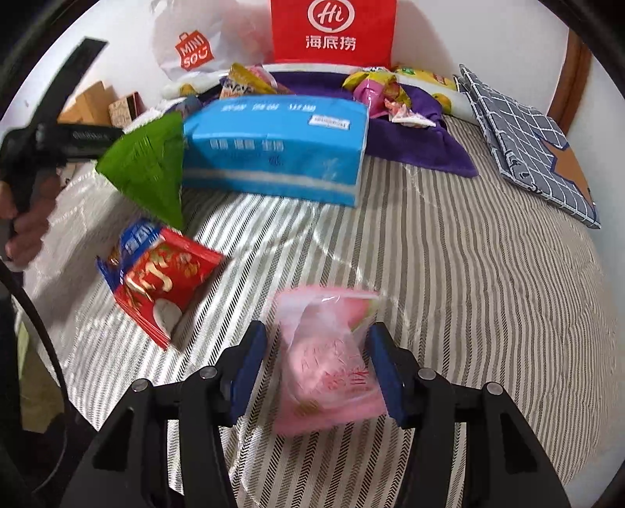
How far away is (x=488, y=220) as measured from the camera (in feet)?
0.578

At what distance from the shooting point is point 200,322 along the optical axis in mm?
125

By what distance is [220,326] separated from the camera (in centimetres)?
12.5

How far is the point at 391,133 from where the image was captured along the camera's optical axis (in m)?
0.191

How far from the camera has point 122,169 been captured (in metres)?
0.112

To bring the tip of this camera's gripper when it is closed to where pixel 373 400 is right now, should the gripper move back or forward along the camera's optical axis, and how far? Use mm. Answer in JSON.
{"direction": "back", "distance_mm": 27}

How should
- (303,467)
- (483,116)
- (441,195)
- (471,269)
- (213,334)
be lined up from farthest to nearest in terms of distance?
(483,116)
(441,195)
(471,269)
(213,334)
(303,467)

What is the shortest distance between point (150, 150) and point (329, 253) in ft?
0.468

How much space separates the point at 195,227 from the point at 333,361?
0.136m

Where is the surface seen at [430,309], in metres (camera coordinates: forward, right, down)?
(0.132, 0.068, 0.026)

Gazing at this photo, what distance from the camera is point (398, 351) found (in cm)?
9.1

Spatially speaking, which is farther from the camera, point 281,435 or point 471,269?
point 471,269

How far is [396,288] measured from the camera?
0.458 feet

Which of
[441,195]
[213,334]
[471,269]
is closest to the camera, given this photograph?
[213,334]

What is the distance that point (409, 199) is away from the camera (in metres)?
0.184

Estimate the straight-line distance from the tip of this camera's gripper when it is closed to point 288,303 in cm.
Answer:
2.4

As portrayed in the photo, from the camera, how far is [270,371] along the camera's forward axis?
114mm

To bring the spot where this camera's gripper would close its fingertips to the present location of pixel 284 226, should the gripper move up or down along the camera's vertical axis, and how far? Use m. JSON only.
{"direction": "up", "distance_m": 0.064}

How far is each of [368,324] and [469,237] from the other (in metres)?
0.117

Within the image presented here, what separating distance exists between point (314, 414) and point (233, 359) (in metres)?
0.049

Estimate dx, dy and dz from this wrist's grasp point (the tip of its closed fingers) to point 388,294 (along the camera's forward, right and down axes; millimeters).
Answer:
(8, 41, -19)

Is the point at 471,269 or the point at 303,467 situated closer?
the point at 303,467

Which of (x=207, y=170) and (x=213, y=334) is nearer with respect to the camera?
(x=213, y=334)

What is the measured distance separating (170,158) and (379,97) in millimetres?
244

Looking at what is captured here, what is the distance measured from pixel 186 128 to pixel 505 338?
275 millimetres

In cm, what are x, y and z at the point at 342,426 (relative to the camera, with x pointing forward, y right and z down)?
(10.0, 1.2, 8.0)

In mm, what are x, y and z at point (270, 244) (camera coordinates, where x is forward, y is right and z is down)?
(155, -31, -14)
